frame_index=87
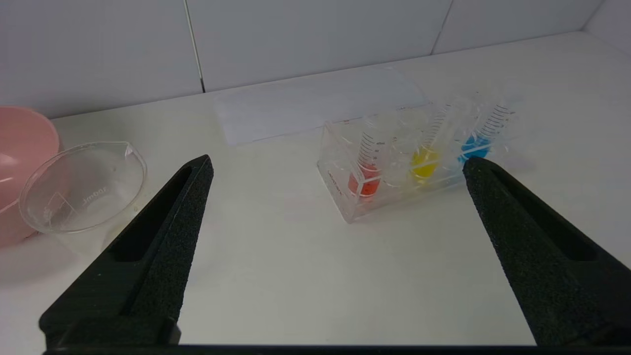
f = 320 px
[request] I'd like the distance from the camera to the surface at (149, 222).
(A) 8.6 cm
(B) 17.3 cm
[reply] (A) 8.6 cm
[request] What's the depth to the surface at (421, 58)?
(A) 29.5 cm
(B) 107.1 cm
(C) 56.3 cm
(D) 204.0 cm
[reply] (C) 56.3 cm
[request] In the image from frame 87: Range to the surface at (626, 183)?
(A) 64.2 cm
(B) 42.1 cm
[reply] (B) 42.1 cm
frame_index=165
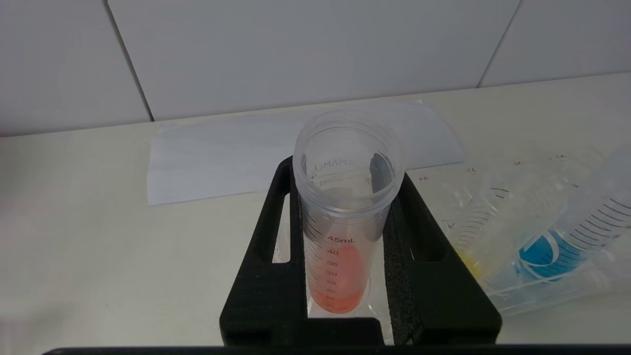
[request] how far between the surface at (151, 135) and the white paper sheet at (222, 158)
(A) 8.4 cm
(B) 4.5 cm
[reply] (A) 8.4 cm
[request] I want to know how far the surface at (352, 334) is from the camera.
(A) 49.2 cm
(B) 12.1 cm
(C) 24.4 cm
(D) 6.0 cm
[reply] (D) 6.0 cm
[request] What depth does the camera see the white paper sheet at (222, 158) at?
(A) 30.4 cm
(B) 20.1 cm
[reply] (A) 30.4 cm
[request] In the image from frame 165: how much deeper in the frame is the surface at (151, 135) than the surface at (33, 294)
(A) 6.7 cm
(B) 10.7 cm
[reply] (B) 10.7 cm
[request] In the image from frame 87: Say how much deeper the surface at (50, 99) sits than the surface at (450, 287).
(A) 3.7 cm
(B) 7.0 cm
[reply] (B) 7.0 cm
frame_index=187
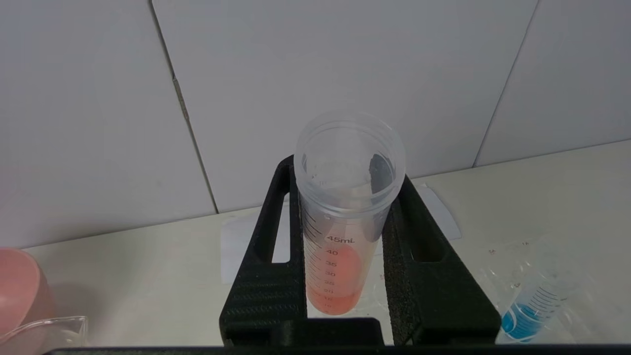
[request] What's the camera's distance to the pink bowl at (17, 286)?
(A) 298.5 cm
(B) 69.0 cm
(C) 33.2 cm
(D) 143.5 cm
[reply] (C) 33.2 cm
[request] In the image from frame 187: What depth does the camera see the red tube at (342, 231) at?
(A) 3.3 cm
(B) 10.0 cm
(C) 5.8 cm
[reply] (B) 10.0 cm
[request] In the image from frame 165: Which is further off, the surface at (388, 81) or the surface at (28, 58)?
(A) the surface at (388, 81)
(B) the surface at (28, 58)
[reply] (A) the surface at (388, 81)
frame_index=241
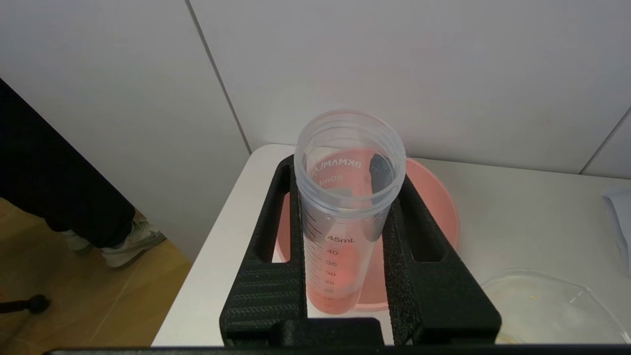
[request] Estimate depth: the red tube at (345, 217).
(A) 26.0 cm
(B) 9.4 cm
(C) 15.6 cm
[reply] (B) 9.4 cm
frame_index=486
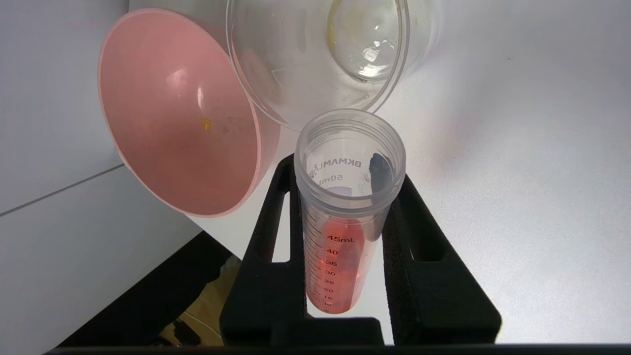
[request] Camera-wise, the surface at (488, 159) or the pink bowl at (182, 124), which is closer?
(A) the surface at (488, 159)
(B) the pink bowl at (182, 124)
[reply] (A) the surface at (488, 159)
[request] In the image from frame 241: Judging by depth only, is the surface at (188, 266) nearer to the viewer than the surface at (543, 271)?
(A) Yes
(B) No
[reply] (B) No
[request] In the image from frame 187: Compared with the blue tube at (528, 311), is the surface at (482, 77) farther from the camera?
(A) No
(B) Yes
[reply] (B) Yes
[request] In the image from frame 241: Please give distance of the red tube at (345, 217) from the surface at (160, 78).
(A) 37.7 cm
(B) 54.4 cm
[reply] (A) 37.7 cm
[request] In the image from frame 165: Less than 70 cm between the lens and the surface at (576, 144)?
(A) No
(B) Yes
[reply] (B) Yes
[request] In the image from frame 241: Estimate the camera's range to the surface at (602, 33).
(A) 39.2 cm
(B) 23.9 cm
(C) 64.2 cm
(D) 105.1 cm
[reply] (B) 23.9 cm
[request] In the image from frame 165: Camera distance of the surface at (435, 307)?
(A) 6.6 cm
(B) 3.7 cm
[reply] (A) 6.6 cm
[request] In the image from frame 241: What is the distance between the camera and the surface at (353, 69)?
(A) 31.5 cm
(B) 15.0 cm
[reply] (A) 31.5 cm
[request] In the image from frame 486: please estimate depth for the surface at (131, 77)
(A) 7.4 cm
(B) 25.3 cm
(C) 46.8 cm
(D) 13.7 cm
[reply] (B) 25.3 cm
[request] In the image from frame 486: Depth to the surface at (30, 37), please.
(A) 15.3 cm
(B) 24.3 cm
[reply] (B) 24.3 cm
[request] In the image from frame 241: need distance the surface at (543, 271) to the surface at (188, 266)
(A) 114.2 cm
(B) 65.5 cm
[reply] (A) 114.2 cm
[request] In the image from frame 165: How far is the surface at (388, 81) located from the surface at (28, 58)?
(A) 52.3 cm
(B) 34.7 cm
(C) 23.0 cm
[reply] (B) 34.7 cm
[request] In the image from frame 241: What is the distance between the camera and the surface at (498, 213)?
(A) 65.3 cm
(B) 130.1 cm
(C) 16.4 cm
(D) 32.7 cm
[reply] (D) 32.7 cm
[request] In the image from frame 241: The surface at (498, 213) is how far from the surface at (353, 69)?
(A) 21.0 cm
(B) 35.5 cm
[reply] (A) 21.0 cm
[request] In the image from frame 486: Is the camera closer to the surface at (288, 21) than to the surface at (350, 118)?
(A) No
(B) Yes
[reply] (A) No
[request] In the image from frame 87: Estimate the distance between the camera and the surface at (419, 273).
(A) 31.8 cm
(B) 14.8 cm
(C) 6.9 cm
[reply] (A) 31.8 cm
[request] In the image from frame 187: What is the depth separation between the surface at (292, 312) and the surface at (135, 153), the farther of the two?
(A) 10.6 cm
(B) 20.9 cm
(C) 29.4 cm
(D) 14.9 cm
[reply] (C) 29.4 cm
